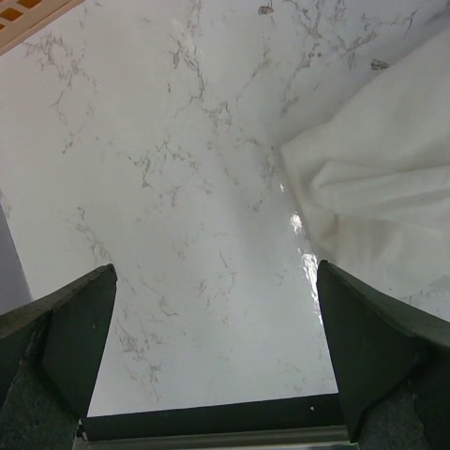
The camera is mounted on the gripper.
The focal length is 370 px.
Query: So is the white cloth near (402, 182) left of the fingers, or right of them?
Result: right
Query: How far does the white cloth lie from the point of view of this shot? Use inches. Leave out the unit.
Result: 8.6
